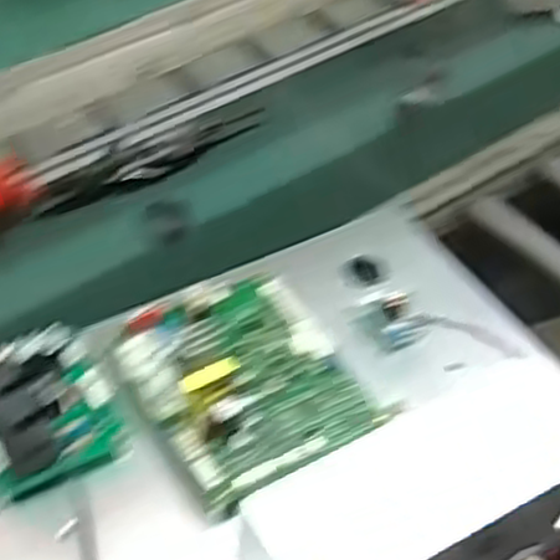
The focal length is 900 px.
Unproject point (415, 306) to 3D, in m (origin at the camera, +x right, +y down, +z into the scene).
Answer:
(0.098, 0.021, 0.672)

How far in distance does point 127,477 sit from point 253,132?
0.85m

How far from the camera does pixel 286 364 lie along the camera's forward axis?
590mm

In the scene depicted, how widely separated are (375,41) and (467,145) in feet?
0.93

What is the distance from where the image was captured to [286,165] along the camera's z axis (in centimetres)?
123.9

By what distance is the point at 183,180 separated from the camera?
1.25 m

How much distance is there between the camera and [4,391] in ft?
1.82

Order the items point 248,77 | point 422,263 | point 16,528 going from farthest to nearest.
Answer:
point 248,77 > point 422,263 > point 16,528

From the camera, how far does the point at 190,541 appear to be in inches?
20.48

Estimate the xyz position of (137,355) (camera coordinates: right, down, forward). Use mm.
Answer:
(-94, 50, 579)

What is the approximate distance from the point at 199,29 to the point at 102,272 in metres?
0.35

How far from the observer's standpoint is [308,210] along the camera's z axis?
47.48 inches

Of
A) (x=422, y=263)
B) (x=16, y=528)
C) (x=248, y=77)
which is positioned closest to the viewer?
(x=16, y=528)

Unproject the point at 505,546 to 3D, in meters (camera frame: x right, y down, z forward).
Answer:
(0.135, 0.161, 0.538)

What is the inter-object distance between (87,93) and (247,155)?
1.665 ft

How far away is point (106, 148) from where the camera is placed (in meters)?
1.27

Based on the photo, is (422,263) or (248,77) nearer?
(422,263)

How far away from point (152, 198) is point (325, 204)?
0.768ft

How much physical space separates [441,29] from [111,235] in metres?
0.77

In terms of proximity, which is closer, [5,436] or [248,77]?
[5,436]

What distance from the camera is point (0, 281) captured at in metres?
1.03

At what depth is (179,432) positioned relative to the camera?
1.802 feet
